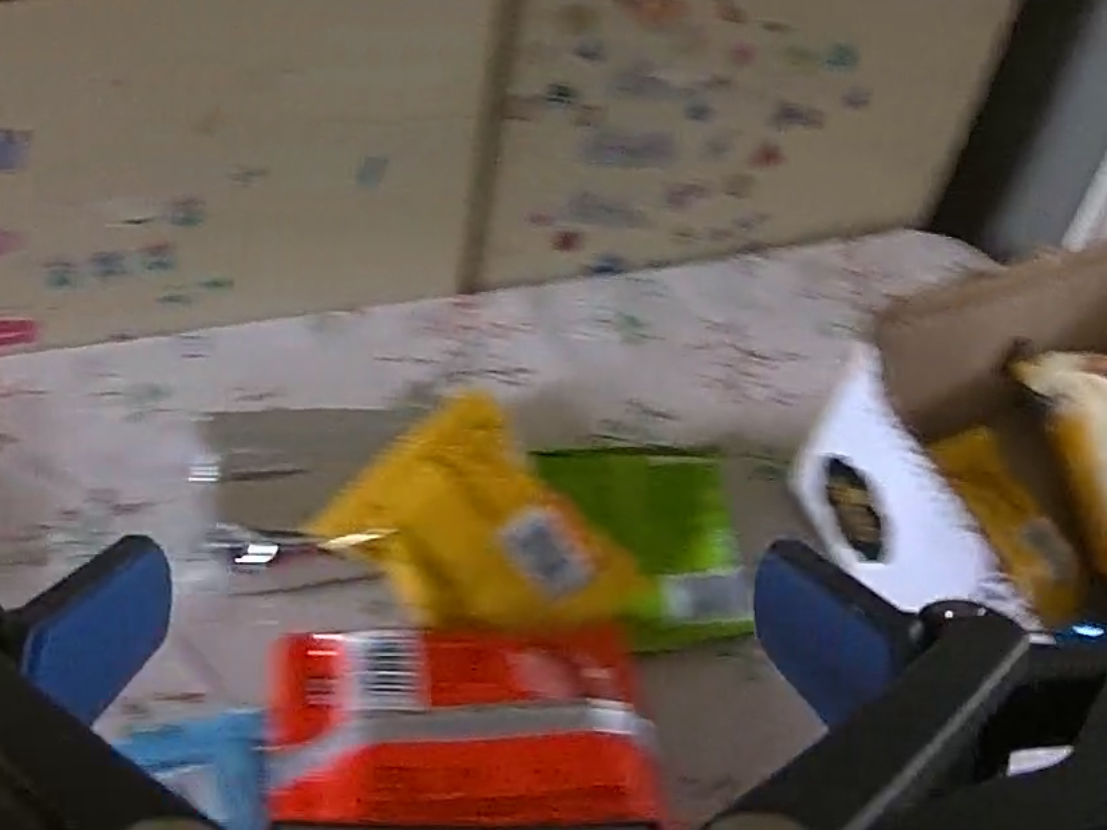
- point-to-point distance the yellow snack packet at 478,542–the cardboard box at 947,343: 17 centimetres.
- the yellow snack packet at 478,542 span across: 7 centimetres.
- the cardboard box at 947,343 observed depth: 31 centimetres.
